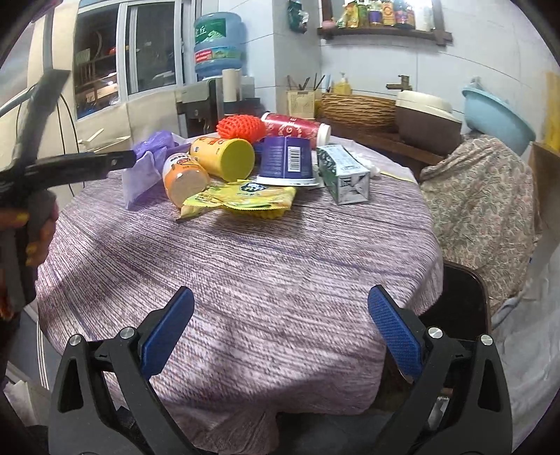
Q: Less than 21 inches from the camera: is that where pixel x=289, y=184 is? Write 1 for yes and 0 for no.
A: 1
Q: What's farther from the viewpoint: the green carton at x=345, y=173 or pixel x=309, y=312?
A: Farther: the green carton at x=345, y=173
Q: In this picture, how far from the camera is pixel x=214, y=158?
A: Estimated at 29.7 centimeters.
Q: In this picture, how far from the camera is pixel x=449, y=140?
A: Estimated at 46.9 centimeters.
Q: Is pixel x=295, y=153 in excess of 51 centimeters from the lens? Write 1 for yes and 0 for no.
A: 0
